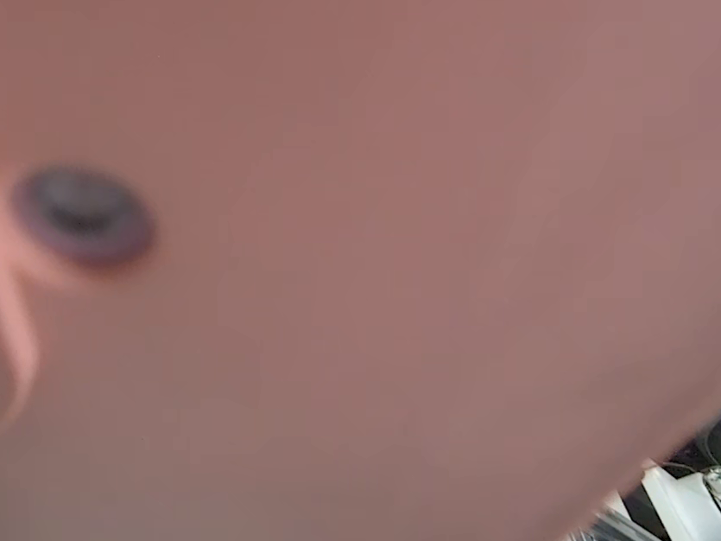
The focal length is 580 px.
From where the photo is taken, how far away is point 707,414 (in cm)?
6.7

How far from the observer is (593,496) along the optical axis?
0.227 feet

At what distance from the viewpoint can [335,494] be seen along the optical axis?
0.201 feet

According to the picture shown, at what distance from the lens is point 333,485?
0.060m
